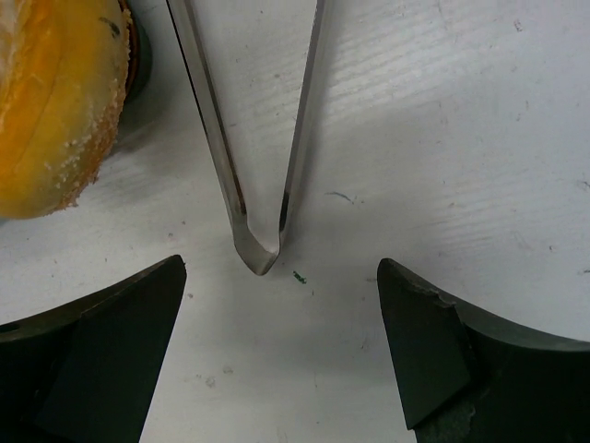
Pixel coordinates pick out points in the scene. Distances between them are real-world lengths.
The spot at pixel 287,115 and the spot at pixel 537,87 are 10 centimeters apart.
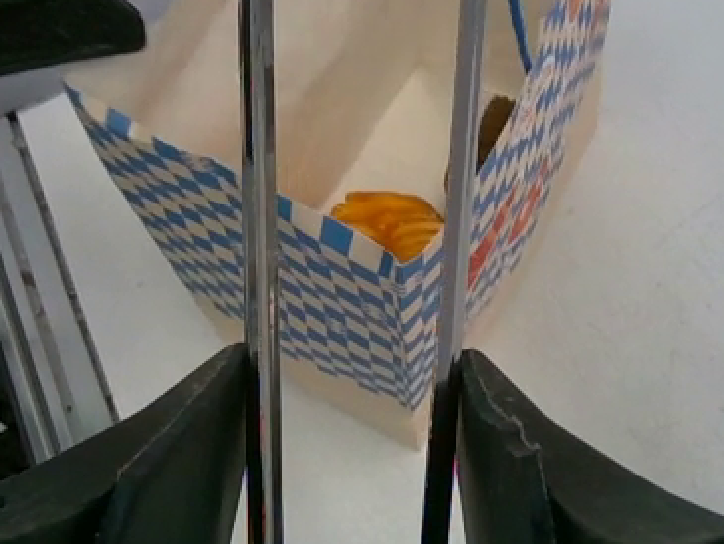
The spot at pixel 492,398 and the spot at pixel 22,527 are 7 centimeters apart.
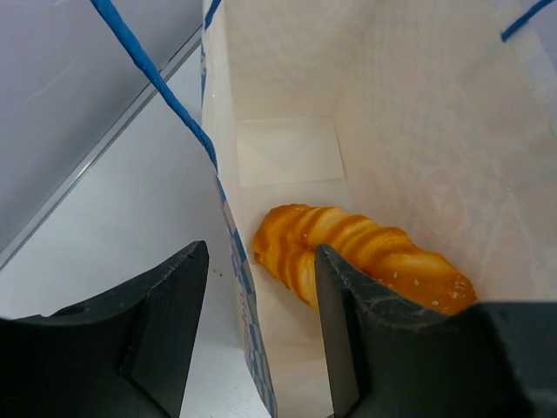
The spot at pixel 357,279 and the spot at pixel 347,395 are 3 centimeters apart.
